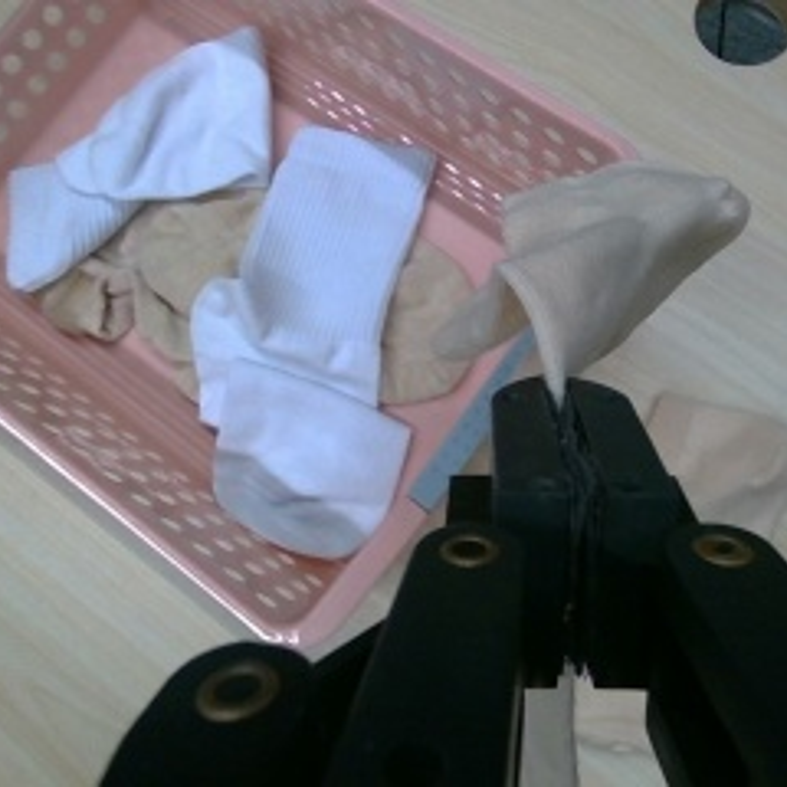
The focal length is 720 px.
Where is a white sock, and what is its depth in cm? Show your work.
Pixel: (175, 145)
Edge pixels: (12, 216), (267, 96)
Size in pixels = √((267 − 12)² + (216 − 96)²) = 282 px
Real size ≈ 13.7 cm
Distance from the camera = focal length × real size / size in pixels = 720 × 13.7 / 282 = 35.0 cm
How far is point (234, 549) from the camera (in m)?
0.27
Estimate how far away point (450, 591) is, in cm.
6.6
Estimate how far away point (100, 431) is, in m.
0.29
